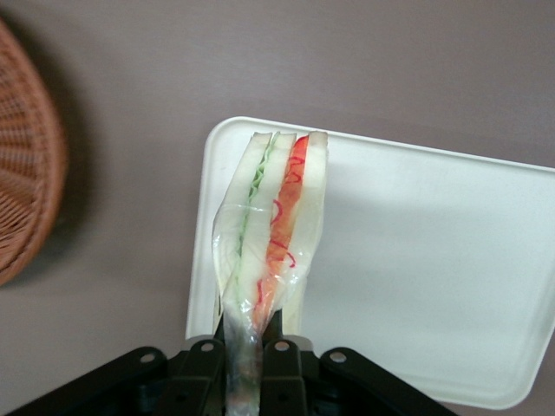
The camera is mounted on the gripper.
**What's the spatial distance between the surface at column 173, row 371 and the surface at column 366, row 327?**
29.1 cm

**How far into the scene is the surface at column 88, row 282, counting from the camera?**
36.3 cm

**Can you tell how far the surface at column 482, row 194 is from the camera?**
32.6 cm

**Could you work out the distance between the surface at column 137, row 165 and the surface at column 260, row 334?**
26.1 cm

